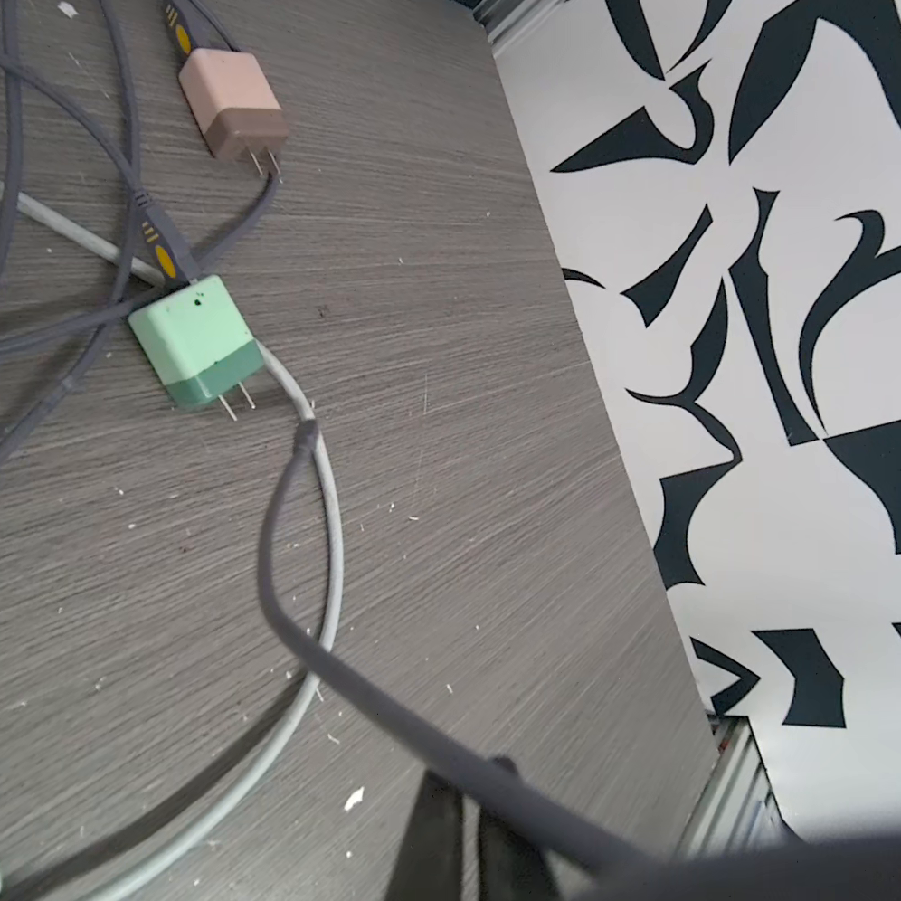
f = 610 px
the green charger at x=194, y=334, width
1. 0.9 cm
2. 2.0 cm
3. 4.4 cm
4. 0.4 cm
3

